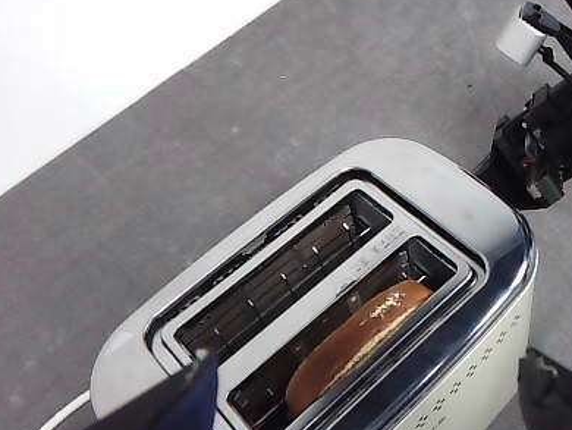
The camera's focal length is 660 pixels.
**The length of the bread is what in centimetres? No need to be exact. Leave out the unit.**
10

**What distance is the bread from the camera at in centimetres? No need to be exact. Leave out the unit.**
36

